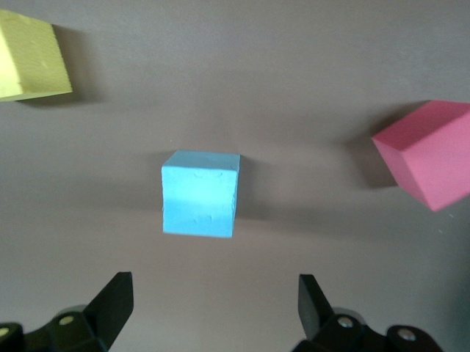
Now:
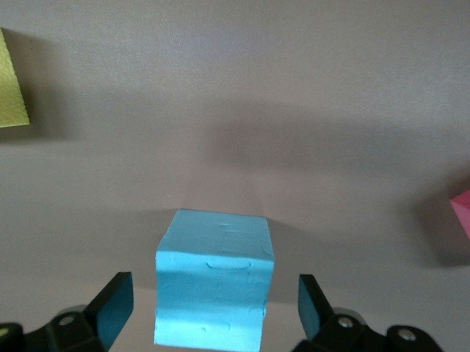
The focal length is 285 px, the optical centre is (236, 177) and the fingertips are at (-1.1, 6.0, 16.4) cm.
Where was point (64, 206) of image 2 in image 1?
[97, 151]
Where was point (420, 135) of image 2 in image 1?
[347, 89]
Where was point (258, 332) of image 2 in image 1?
[229, 222]
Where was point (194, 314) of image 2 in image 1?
[188, 210]
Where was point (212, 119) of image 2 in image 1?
[198, 83]
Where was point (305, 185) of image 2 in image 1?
[266, 129]
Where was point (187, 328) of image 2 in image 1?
[184, 221]
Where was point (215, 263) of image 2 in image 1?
[199, 173]
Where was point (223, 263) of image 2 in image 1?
[204, 173]
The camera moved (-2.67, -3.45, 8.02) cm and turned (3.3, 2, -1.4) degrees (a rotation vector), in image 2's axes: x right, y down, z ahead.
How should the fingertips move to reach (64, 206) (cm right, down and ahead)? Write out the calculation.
Same point in image 1: (97, 151)
Lens distortion: small
Corrected for the turn = (97, 151) rotated by (-3.3, -2, 1.4) degrees = (86, 164)
Parallax in y = 164 - 206 = -42 px
Pixels from centre = 164 - 177 = -13 px
Depth = (focal length * move down - pixels from centre * move ahead) / parallax = (285 * (-3.45) - (-13) * 8.02) / (-42) = (-983.25 - (-104.26)) / (-42) = -878.99 / (-42) = 20.9 cm
Right of the camera = (x - centre x) * depth / focal length = (64 - 236) * 20.9 / 285 = -12.6 cm
Down from the camera = (y - centre y) * depth / focal length = (206 - 177) * 20.9 / 285 = 2.1 cm
Offset = (right, down, depth) - fingertips = (-12.6, 2.1, 20.9) - (-1.1, 6.0, 16.4) = (-11.5, -3.9, 4.5) cm
Between the fingers? no
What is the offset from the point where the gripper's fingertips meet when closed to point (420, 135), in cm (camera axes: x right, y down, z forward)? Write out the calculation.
Same point in image 1: (347, 89)
Lens distortion: small
Corrected for the turn = (347, 89) rotated by (-3.3, -2, 1.4) degrees = (336, 110)
Parallax in x = 336 - 420 = -84 px
Pixels from centre = 336 - 236 = 100 px
Depth = (focal length * move right - pixels from centre * move ahead) / parallax = (285 * (-2.67) - 100 * 8.02) / (-84) = (-760.95 - 802) / (-84) = -1562.95 / (-84) = 18.6 cm
Right of the camera = (x - centre x) * depth / focal length = (420 - 236) * 18.6 / 285 = 12.0 cm
Down from the camera = (y - centre y) * depth / focal length = (135 - 177) * 18.6 / 285 = -2.7 cm
Offset = (right, down, depth) - fingertips = (12.0, -2.7, 18.6) - (-1.1, 6.0, 16.4) = (13.1, -8.7, 2.2) cm
Between the fingers? no
